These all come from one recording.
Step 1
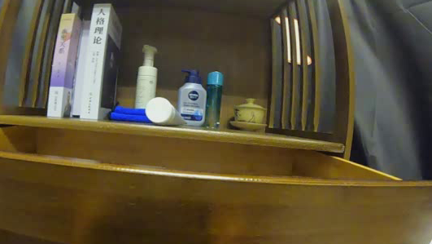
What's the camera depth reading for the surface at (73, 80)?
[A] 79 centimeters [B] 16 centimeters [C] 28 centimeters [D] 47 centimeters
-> [D]
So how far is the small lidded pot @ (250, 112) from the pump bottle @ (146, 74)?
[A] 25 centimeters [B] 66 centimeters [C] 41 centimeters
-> [A]
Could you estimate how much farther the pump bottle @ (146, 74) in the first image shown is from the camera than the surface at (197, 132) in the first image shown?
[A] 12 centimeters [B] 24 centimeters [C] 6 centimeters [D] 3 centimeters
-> [B]
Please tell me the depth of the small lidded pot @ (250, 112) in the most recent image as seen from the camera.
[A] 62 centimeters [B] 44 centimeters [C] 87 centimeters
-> [A]
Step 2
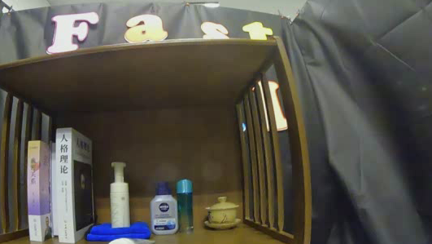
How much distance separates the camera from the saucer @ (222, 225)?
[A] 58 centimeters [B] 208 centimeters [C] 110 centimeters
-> [A]
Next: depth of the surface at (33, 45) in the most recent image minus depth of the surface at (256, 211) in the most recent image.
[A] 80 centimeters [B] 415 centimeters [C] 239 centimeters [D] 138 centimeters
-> [A]
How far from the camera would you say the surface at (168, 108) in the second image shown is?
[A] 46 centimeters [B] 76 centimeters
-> [B]
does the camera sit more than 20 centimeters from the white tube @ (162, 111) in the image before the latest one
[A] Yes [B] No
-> [A]
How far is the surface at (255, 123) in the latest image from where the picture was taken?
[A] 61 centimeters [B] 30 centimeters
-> [A]
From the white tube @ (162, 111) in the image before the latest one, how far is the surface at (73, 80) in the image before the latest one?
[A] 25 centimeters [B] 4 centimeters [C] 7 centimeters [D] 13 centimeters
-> [A]
